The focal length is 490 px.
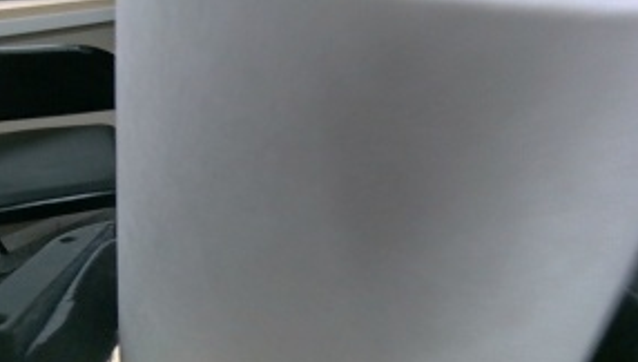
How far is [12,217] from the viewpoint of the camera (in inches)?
40.12

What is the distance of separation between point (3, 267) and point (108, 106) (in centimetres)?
75.5

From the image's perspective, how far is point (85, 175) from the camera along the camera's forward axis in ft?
3.723

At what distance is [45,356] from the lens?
0.063 meters

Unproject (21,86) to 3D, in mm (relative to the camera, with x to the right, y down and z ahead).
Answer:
(-585, -187, 910)

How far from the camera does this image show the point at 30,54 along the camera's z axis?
86.3cm

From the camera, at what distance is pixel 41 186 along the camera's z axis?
107.1 cm

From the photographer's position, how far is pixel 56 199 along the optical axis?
105.9cm

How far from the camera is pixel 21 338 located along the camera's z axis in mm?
60

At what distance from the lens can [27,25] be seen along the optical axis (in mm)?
1227

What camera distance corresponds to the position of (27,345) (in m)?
0.061

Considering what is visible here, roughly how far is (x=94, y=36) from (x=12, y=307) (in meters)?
1.556

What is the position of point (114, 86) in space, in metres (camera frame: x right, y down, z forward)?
(-0.430, -0.199, 0.996)

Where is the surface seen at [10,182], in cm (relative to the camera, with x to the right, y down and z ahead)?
(-72.6, 0.1, 107.2)
